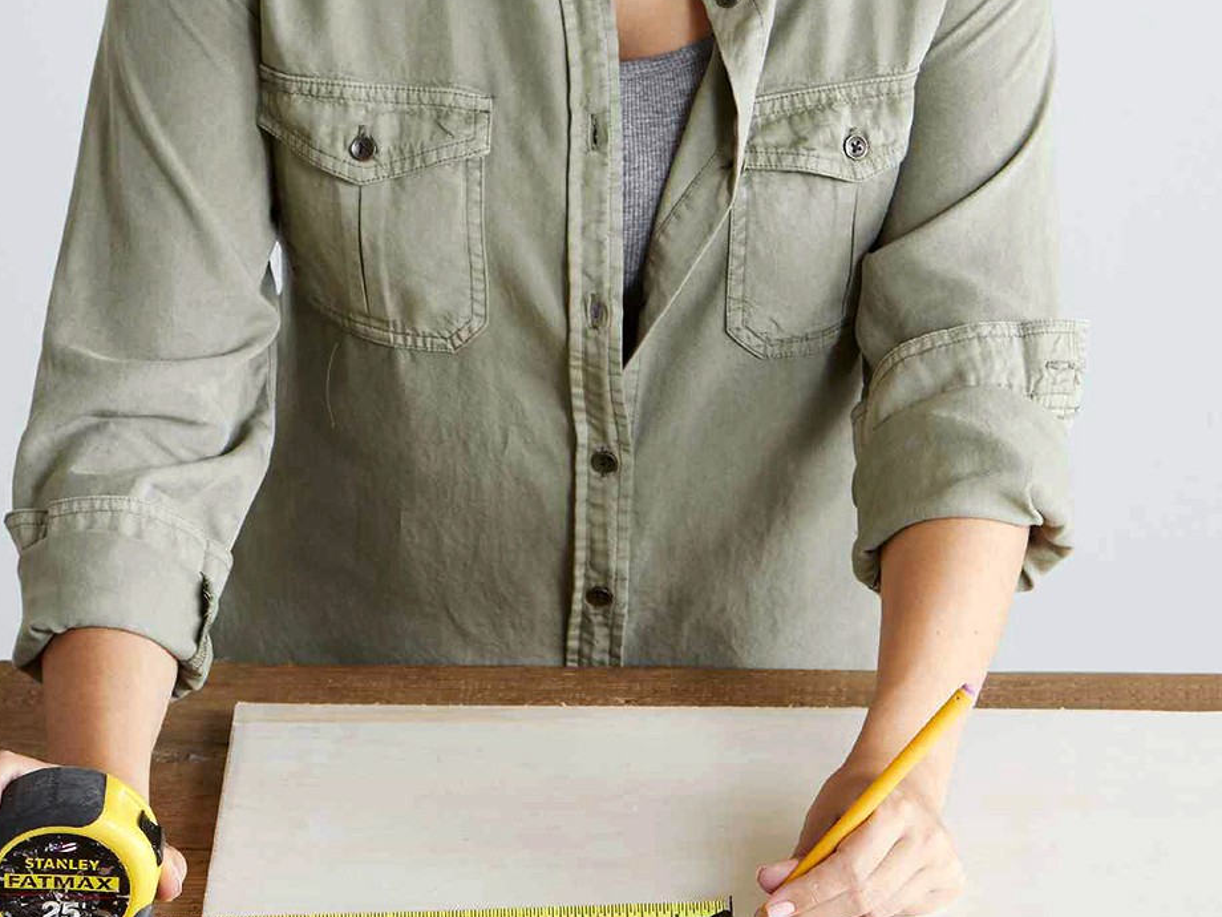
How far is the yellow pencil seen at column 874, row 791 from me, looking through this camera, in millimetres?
1424 millimetres.
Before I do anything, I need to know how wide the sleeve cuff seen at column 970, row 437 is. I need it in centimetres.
11.9 centimetres.
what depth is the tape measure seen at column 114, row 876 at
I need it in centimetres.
136.6 centimetres.
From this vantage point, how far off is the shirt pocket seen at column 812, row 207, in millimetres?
1604 millimetres.
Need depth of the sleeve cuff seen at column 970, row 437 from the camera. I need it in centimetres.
155.2 centimetres.
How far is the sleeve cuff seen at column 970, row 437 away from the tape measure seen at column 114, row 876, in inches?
17.3 inches.
